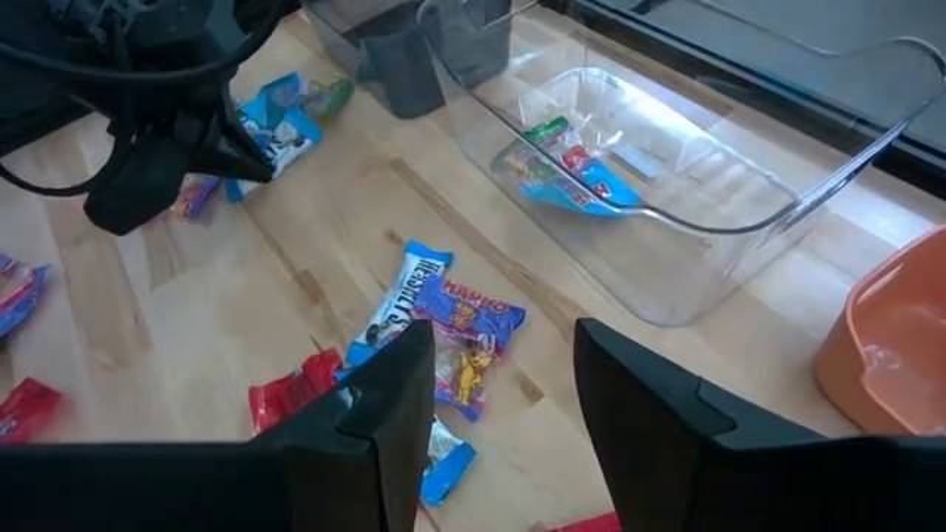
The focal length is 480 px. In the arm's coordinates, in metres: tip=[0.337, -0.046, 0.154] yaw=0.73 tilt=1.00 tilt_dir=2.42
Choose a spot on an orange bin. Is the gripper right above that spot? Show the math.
Orange bin: pixel (881, 355)
Going straight down, the gripper lands at: (552, 487)
Error right in the picture: about 0.174 m
Error up in the picture: about 0.056 m
Picture right, in the arm's axes = (cos(yaw), sin(yaw)) = (cos(0.73), sin(0.73)) = (0.745, 0.667)
Picture up, in the arm's axes = (-sin(yaw), cos(yaw)) = (-0.667, 0.745)
Move = error right * picture right + error up * picture up = 0.174 * (0.745, 0.667) + 0.056 * (-0.667, 0.745) = (0.092, 0.158) m
Target = tip + move = (0.337, -0.046) + (0.092, 0.158) = (0.429, 0.112) m
Length of the move = sqrt(0.092^2 + 0.158^2) = 0.183 m
Lined up (within 0.02 m)? 0.183 >= 0.02, so no
